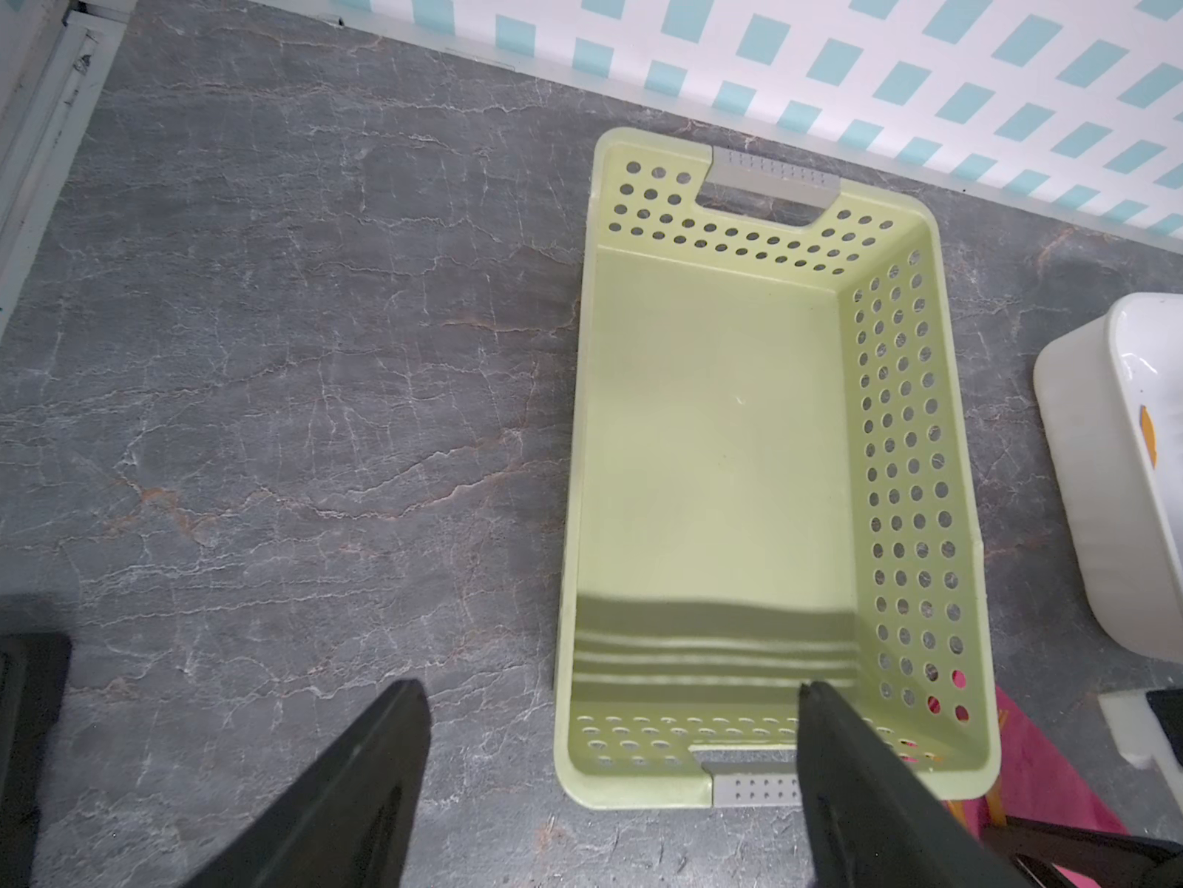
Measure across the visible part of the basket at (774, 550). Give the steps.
Physical size ≈ 29.6 cm
Edges: (771, 161), (776, 804)
Apparent size = sqrt((776 - 771)^2 + (804 - 161)^2) = 643 px
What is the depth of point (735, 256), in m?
0.339
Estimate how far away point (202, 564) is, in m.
0.249
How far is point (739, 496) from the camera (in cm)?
31.7
